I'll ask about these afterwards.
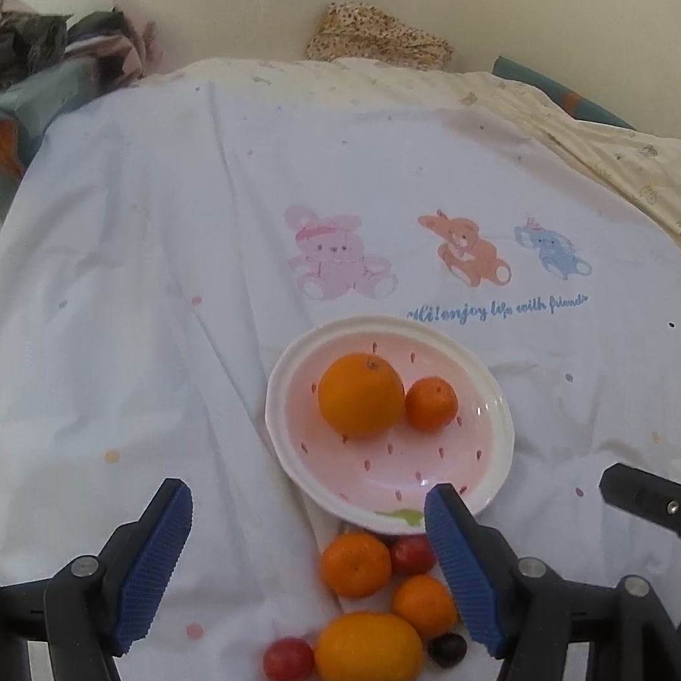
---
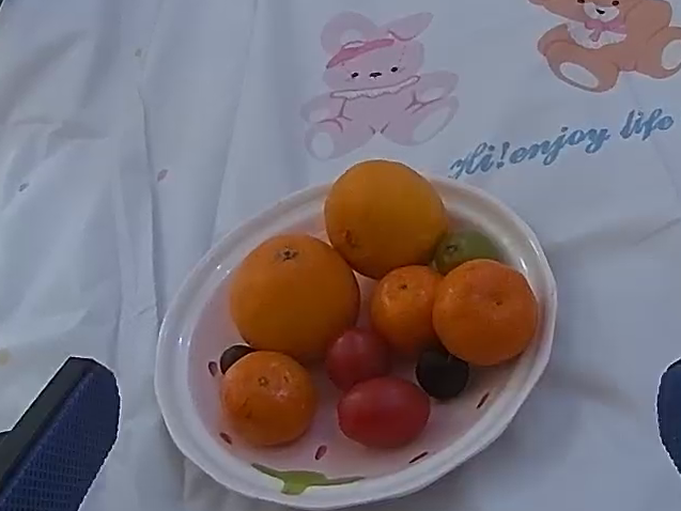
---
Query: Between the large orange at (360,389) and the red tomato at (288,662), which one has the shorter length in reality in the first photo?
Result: the red tomato
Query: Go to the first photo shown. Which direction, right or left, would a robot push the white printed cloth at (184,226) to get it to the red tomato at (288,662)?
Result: right
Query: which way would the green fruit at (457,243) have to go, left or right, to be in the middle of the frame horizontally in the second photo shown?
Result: left
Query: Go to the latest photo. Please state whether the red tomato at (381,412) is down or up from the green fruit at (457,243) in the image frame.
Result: down
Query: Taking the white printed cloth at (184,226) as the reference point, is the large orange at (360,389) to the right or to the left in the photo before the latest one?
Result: right
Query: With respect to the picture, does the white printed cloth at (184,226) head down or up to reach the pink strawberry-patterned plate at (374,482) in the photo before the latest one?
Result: down
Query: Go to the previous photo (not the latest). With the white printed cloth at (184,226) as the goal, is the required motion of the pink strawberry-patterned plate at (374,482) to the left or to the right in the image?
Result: left
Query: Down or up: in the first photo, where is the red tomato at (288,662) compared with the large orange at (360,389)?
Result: down
